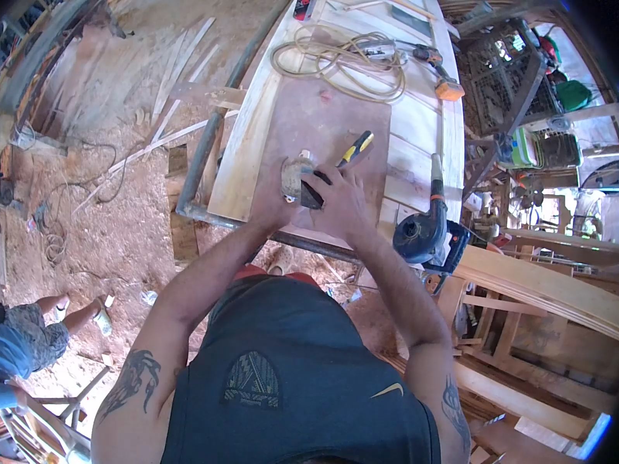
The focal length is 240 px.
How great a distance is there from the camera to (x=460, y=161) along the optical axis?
2.480 feet

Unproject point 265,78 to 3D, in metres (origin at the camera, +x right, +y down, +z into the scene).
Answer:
(-0.118, -0.460, 0.592)

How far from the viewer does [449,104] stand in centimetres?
75.0

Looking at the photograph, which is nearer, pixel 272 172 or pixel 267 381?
pixel 267 381

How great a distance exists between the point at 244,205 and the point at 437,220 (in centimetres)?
49.0

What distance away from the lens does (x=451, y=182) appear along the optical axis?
2.416 ft

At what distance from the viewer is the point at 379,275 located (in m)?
0.388

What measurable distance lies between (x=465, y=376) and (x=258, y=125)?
2059mm

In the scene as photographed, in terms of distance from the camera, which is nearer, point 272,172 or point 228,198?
point 272,172

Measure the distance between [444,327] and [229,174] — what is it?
1.906 ft

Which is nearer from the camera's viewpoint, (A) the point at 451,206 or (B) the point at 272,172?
(B) the point at 272,172

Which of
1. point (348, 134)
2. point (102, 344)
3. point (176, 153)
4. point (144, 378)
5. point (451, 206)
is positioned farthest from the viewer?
point (102, 344)

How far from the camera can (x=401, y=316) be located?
372 millimetres

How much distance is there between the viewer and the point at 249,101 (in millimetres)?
583

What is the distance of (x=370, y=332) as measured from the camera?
1.604 metres

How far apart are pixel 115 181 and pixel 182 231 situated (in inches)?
39.01

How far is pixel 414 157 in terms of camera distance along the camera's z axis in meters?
0.712

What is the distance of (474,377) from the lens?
4.011 ft

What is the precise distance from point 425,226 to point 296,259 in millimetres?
1004

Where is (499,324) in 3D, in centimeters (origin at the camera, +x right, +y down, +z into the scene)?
(142.4, 63.5, 123.2)

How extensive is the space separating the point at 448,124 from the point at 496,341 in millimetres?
1549

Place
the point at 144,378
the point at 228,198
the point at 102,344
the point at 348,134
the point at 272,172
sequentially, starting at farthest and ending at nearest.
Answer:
the point at 102,344, the point at 348,134, the point at 228,198, the point at 272,172, the point at 144,378

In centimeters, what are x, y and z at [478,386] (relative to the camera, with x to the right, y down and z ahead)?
(134.5, 113.4, 117.9)
